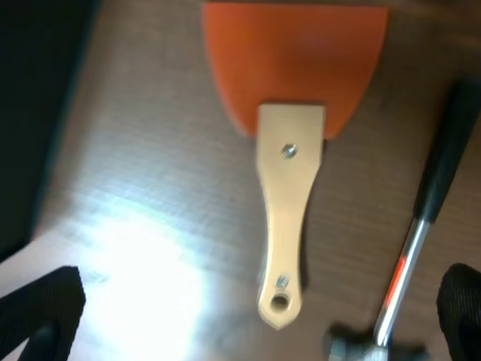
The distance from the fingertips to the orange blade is 134 mm.
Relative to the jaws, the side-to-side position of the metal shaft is 103 mm to the right.
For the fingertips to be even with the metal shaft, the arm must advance 93 mm.
